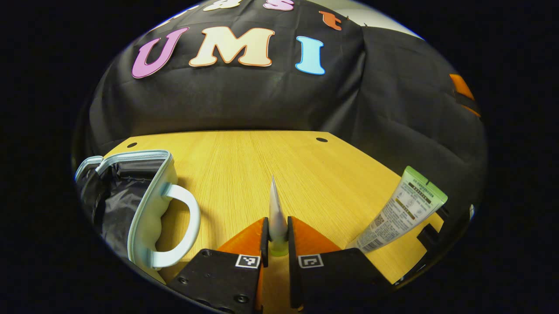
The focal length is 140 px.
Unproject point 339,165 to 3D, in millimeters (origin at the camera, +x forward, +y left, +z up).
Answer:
(384, -177, -20)

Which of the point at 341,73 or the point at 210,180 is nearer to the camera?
the point at 210,180

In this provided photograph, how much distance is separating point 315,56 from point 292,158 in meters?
0.59

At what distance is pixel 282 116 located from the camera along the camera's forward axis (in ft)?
2.05

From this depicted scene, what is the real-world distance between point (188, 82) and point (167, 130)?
25.9 centimetres

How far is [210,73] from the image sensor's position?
1.338 ft

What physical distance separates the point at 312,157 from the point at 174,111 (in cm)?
59.4

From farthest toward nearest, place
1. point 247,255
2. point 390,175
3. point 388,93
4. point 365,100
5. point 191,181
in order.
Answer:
1. point 365,100
2. point 388,93
3. point 390,175
4. point 191,181
5. point 247,255

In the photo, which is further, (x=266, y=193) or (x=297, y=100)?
(x=297, y=100)

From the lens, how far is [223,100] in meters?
0.50

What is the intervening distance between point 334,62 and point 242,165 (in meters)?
0.73

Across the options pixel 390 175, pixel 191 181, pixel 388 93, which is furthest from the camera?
pixel 388 93

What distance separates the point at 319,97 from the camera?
62.2 centimetres

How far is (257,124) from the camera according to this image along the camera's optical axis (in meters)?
0.61

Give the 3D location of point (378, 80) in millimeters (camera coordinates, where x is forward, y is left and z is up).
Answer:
(523, -574, 522)

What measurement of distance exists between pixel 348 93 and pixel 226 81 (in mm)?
656

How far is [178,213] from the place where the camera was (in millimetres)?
167

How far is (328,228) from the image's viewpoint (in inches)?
7.26

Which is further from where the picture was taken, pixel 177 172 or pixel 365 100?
pixel 365 100

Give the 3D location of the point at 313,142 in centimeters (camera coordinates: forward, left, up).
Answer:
(53.5, -13.6, 7.4)

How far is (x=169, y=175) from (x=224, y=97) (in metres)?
0.46

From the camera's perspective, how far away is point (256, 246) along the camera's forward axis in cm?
8.2

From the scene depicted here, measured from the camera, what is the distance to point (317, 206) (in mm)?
230
